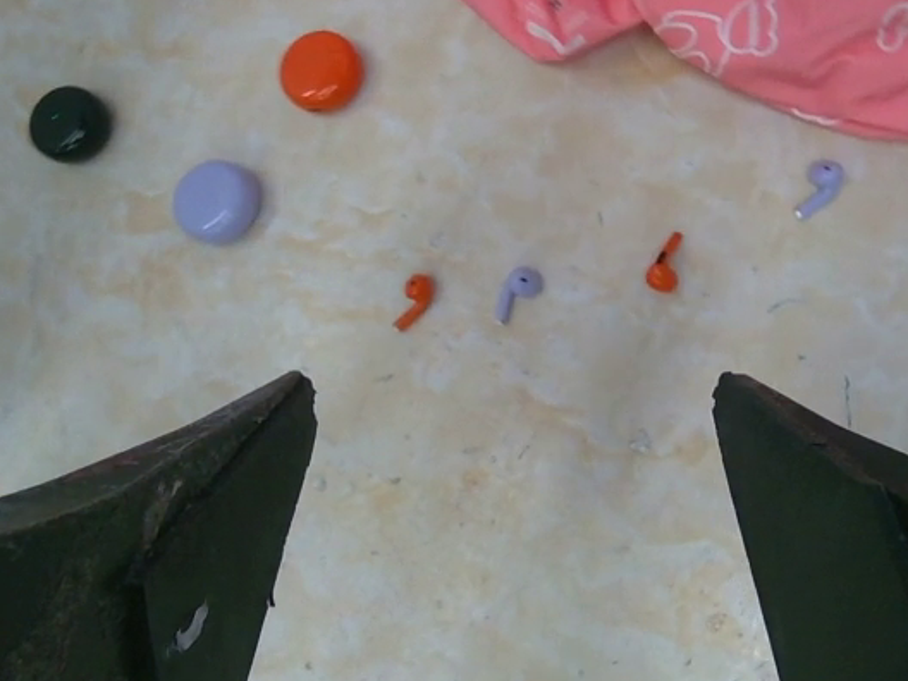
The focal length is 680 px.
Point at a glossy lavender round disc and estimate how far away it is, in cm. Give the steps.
Position in the image: (217, 196)
Endpoints: (174, 202), (260, 202)
Span in the image = 260 - 174 = 86 px
Real span ≈ 4.9 cm
Depth = focal length · real span / span in the image = 680 · 4.9 / 86 = 38.7 cm
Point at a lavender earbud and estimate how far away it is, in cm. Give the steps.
Position in the image: (523, 282)
Endpoints: (495, 312), (536, 272)
Span in the image = √((536 - 495)² + (312 - 272)²) = 57 px
Real span ≈ 3.0 cm
Depth = focal length · real span / span in the image = 680 · 3.0 / 57 = 35.8 cm
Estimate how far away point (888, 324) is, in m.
0.33
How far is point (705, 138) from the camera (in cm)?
36.1
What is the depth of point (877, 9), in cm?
29.4
